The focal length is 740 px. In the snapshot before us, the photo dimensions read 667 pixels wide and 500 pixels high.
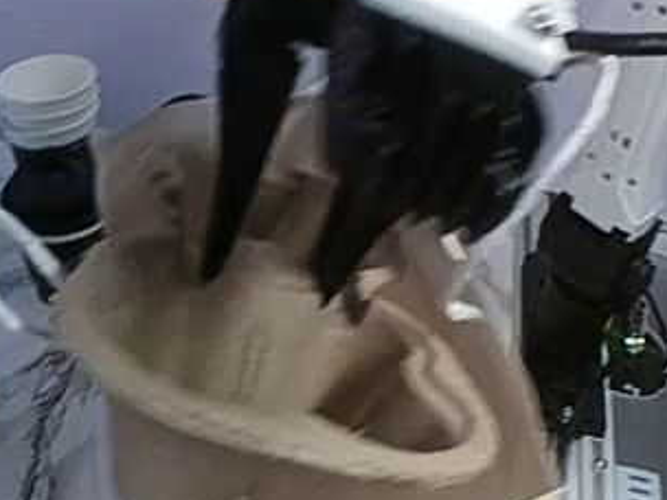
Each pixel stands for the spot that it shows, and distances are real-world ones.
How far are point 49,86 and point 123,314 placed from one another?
1.554 ft

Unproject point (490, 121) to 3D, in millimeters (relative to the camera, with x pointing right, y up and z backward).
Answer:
(24, 19, -110)

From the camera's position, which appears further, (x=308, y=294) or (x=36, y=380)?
(x=36, y=380)

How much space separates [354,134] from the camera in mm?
114

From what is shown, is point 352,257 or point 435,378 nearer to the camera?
point 435,378

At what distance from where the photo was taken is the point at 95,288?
16.3 cm

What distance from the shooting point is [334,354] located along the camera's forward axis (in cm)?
21.7

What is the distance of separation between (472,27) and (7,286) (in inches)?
22.11

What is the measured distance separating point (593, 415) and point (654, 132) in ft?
0.748

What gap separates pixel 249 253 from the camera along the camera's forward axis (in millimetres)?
222

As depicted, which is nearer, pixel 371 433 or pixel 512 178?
pixel 512 178

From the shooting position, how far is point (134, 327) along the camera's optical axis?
7.16 inches

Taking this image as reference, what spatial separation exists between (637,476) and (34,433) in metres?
0.447

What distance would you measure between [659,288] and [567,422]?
22.2 centimetres

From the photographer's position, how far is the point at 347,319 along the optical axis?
0.727 ft

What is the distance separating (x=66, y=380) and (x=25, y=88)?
25.0cm

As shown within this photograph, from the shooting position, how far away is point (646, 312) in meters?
0.642

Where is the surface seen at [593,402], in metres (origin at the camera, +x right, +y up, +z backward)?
(0.209, -0.116, -0.558)

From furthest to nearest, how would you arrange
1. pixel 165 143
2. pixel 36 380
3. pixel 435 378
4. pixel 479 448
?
pixel 36 380 > pixel 165 143 > pixel 435 378 > pixel 479 448

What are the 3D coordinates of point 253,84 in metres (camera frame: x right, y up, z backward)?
(-0.019, 0.042, -0.184)

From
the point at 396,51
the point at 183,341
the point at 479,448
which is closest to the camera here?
the point at 396,51

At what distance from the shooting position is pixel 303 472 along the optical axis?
0.146 meters

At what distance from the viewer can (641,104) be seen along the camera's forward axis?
42.9 cm
